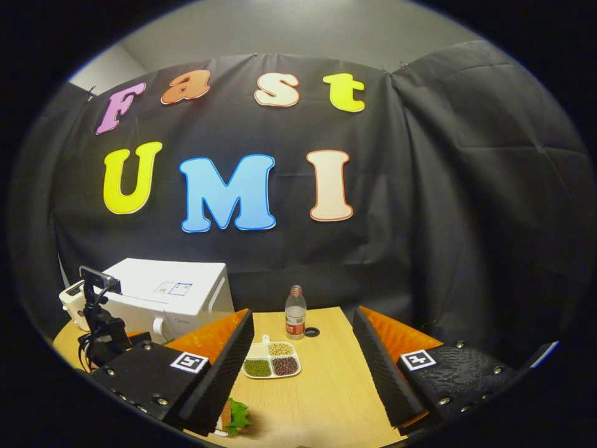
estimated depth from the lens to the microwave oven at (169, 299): 339 mm
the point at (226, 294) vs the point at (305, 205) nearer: the point at (226, 294)
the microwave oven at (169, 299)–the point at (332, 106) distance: 937 mm
